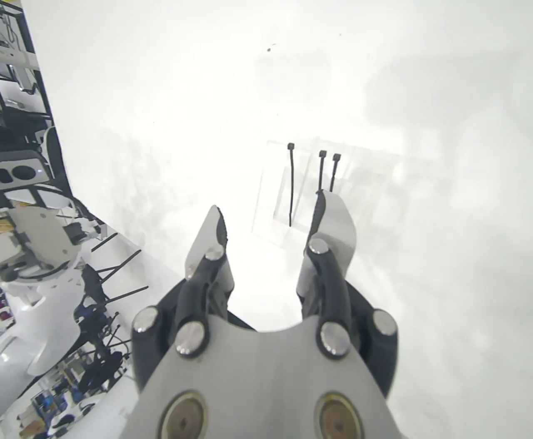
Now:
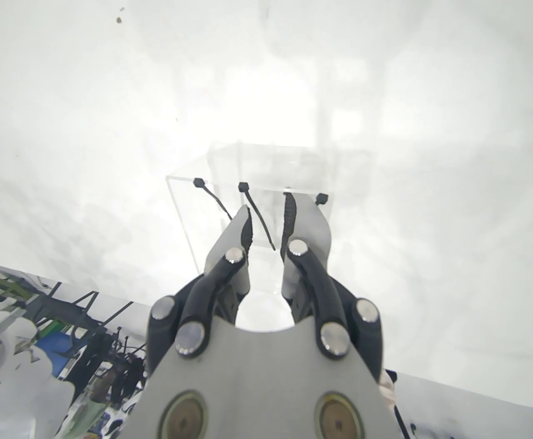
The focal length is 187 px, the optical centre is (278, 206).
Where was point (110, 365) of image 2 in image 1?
[93, 348]
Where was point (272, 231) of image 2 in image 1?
hidden
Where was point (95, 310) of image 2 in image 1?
[106, 287]
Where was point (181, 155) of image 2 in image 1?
[269, 139]
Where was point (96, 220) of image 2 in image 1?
[179, 180]
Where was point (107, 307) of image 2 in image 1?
[117, 287]
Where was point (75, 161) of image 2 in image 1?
[191, 132]
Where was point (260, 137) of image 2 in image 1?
[337, 134]
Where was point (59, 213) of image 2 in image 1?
[156, 169]
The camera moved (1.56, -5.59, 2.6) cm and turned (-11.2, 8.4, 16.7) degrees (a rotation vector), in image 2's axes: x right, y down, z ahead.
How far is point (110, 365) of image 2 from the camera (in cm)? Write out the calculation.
In image 1: (93, 348)
Lens distortion: small
Without the rotation = (93, 348) rotated by (11.2, -8.4, -16.7) degrees = (112, 360)
Shift in y = 360 - 365 = -5 px, too small to triangulate
Estimated depth ≈ 313.9 cm
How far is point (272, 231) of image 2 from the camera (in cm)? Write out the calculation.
In image 1: hidden, so can't triangulate
Estimated depth ≈ 16.9 cm
